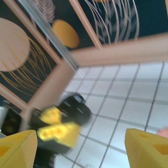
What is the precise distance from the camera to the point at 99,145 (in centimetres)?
49.4

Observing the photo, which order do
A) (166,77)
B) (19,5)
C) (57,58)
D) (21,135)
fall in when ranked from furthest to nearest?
(57,58) → (19,5) → (166,77) → (21,135)

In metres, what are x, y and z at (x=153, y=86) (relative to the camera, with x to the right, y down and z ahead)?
(0.268, 0.012, 0.542)

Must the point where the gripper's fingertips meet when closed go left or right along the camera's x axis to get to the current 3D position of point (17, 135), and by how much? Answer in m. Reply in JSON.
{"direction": "left", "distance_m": 0.037}

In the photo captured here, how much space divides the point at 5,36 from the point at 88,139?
61.1cm

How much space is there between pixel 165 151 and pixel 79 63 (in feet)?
2.956

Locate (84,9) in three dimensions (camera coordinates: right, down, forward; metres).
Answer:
(0.002, -0.329, 0.609)

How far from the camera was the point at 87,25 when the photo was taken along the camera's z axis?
672 mm

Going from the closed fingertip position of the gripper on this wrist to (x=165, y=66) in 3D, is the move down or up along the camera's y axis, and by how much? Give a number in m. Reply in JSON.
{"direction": "up", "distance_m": 0.106}

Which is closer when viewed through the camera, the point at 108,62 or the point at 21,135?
the point at 21,135

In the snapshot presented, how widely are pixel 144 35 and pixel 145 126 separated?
1.183 feet

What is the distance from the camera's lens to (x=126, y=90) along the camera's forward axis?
59.9 cm

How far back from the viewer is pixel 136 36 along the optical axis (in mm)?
597

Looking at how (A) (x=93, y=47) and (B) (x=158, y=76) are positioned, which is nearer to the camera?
(B) (x=158, y=76)

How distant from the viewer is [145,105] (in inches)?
20.01

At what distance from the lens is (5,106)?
199 millimetres

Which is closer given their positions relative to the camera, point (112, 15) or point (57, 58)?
point (112, 15)

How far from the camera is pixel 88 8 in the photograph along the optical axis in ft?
1.959

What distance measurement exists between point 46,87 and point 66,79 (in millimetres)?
162

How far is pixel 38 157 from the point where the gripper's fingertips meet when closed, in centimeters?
16.0

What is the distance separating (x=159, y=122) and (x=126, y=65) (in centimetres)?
33.7

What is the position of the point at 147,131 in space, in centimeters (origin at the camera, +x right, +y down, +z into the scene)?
(20.3, 15.0, 44.6)

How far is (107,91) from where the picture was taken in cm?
65.1

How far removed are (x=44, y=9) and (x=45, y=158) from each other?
72.9cm

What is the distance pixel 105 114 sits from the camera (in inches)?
22.42

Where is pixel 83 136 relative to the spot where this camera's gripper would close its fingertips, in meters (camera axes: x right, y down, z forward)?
(0.000, 0.175, 0.464)

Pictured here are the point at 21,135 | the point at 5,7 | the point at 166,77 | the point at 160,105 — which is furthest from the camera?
the point at 5,7
